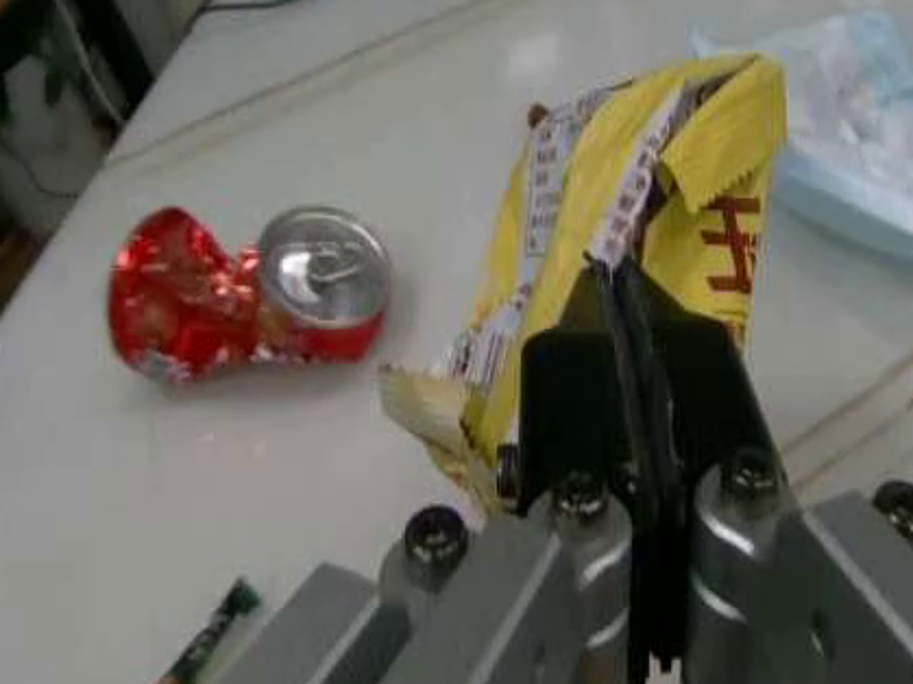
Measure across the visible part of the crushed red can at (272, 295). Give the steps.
Actual size ≈ 12.0 cm
Edge pixels: (110, 295), (388, 295)
Size in the image = 388 - 110 = 278 px
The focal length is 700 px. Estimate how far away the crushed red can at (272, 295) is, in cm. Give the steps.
Distance = focal length * actual size / size in the image = 700 * 12.0 / 278 = 30.2 cm
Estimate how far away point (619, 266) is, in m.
0.135
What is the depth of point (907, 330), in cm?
22.1
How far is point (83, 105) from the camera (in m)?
2.391
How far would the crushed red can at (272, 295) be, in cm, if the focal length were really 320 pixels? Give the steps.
Distance = focal length * actual size / size in the image = 320 * 12.0 / 278 = 13.8 cm
